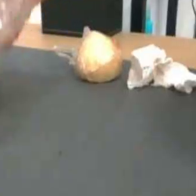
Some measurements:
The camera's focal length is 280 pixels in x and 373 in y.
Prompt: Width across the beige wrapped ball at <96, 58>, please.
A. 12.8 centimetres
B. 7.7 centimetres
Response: B

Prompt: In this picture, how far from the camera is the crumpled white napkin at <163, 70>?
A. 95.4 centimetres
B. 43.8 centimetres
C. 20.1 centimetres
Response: B

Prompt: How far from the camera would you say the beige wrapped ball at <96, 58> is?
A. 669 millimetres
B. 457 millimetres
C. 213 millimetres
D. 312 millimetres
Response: B

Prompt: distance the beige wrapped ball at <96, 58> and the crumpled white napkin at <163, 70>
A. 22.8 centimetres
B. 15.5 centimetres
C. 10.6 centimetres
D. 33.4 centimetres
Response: C

